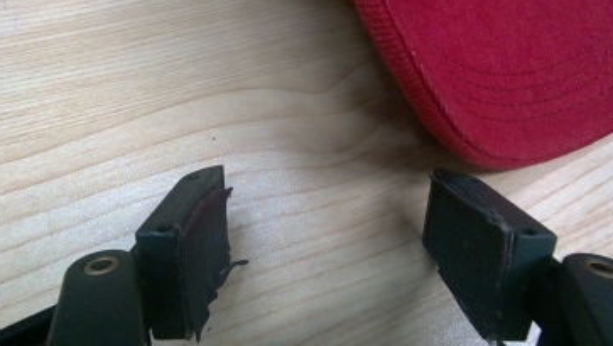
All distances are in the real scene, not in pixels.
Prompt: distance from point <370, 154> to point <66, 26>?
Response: That's roughly 126 mm.

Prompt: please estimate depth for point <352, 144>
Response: 132 mm, roughly.

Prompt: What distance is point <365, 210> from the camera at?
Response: Point <365, 210> sits about 123 mm away.

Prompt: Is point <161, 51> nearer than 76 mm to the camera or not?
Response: nope

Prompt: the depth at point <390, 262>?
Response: The depth is 118 mm.

